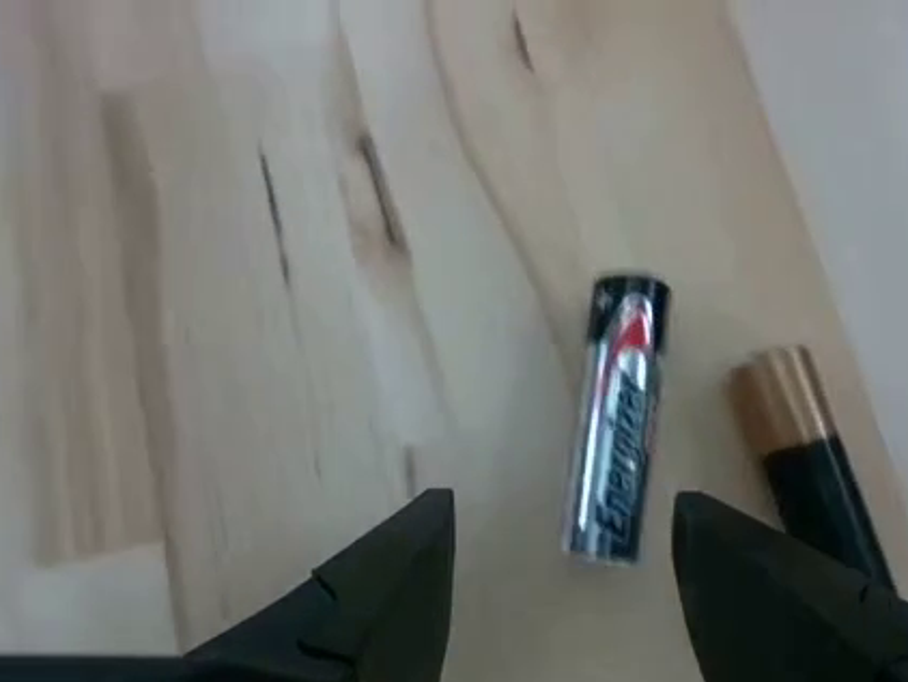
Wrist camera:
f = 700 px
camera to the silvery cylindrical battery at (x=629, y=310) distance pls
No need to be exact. Approximately 0.12 metres.
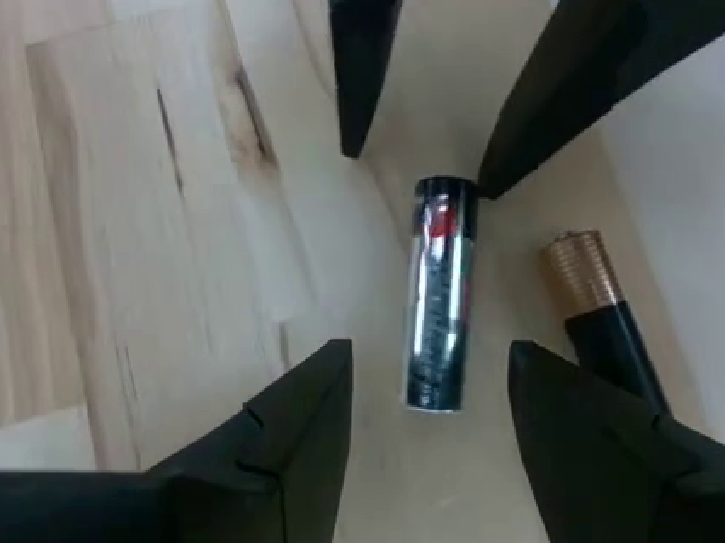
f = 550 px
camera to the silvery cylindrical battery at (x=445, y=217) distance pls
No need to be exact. Approximately 0.12 metres.
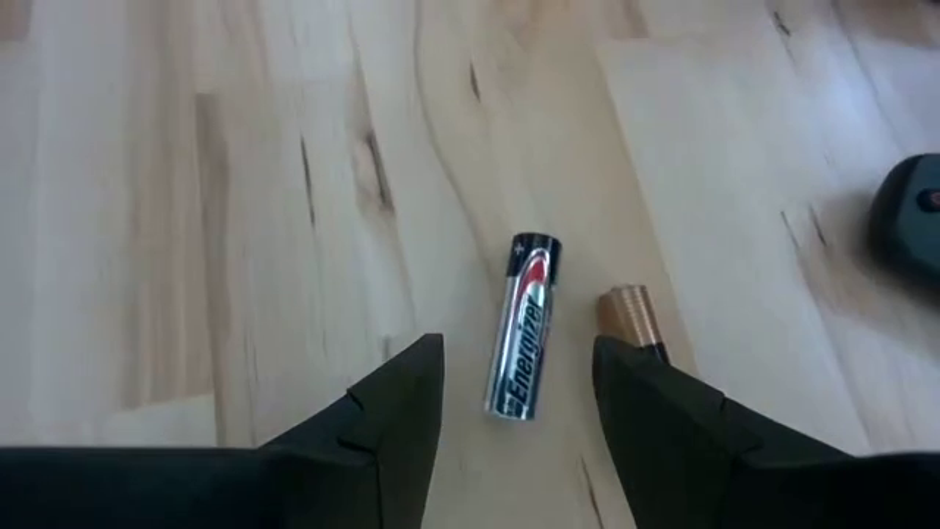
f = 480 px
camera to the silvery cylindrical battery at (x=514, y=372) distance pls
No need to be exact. Approximately 0.12 metres.
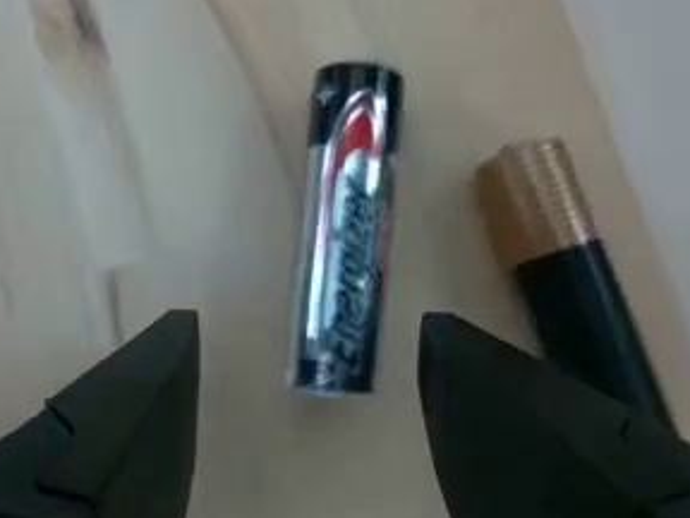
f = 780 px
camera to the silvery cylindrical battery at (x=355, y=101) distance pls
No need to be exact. Approximately 0.12 metres.
